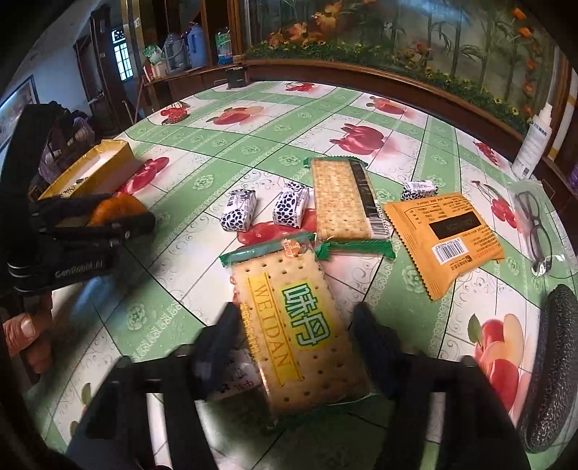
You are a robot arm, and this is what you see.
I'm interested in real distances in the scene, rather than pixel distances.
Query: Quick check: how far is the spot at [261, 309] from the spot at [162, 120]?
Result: Just about 452 mm.
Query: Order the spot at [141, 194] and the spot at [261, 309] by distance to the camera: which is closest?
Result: The spot at [261, 309].
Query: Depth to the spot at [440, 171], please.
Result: Depth: 212 mm.
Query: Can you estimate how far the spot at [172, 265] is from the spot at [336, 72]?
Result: Looks like 1162 mm.
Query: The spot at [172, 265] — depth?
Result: Depth: 144 mm.
